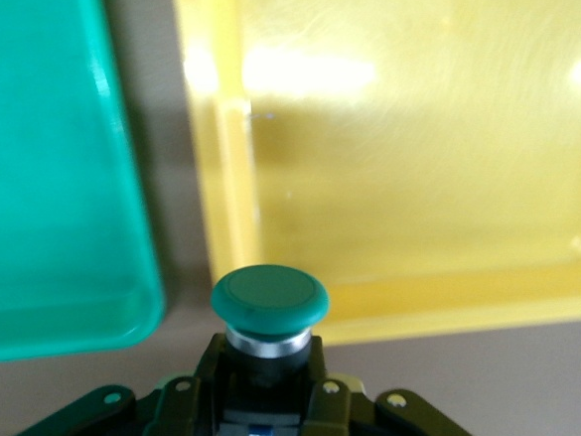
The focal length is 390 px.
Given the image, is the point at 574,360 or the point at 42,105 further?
the point at 574,360

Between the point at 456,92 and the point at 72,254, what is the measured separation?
23.8 cm

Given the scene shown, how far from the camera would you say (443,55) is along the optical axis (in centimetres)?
20.4

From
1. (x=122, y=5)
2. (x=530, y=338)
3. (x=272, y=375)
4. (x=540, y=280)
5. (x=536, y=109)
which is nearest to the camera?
(x=272, y=375)

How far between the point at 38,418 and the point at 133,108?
0.719 ft

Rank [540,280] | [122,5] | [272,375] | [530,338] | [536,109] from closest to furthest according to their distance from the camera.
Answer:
[272,375] < [122,5] < [536,109] < [540,280] < [530,338]

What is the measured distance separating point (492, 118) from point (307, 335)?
0.554ft

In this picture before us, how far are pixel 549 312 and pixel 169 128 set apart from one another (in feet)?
0.806

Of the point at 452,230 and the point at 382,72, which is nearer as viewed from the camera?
the point at 382,72

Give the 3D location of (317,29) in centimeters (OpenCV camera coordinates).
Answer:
(1.4, -9.8, 19.8)

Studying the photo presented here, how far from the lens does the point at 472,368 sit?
264 millimetres

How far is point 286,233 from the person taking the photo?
23.0 cm

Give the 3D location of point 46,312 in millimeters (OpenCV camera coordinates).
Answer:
(-148, 57, 232)

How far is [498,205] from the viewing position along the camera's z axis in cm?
23.1

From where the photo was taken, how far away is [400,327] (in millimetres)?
225

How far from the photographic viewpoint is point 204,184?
0.635 feet

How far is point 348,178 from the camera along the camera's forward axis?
22.2 cm

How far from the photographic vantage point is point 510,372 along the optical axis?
0.267m

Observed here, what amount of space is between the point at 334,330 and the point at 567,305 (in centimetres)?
14.2

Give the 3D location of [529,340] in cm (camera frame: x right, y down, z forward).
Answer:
(16.5, 8.4, 26.0)

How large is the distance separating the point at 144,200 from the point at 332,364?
0.527ft

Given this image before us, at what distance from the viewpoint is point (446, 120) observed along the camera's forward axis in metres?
0.214

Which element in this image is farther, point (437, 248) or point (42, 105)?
point (437, 248)
